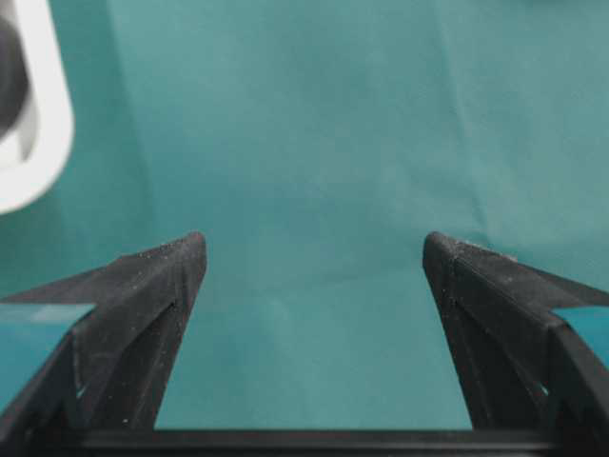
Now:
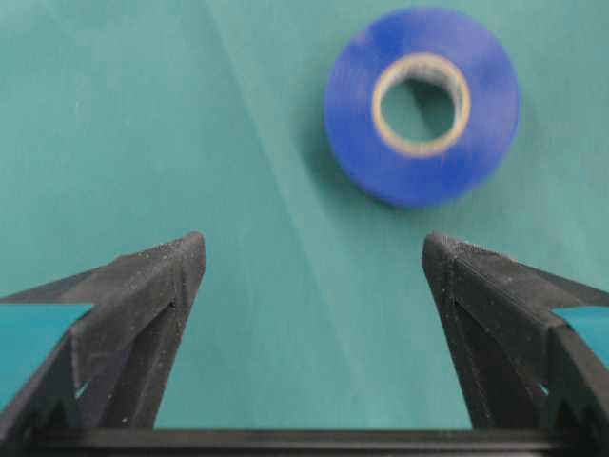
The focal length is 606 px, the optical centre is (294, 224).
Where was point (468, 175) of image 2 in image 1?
out of view
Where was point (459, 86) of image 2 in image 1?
out of view
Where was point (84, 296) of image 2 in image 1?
on the gripper
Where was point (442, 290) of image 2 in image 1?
on the gripper
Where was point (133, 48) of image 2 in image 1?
out of view
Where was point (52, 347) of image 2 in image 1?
on the gripper
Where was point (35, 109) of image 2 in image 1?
out of view
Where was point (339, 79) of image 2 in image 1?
out of view
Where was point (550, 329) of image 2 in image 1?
on the gripper
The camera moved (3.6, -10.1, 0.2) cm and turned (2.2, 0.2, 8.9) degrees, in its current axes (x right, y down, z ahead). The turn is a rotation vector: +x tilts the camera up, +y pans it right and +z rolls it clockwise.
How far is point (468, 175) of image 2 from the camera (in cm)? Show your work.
In image 1: out of view, so can't triangulate
Depth by eye ≈ 23.2 cm
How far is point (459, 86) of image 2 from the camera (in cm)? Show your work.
In image 1: out of view, so can't triangulate
Depth by eye ≈ 23.4 cm
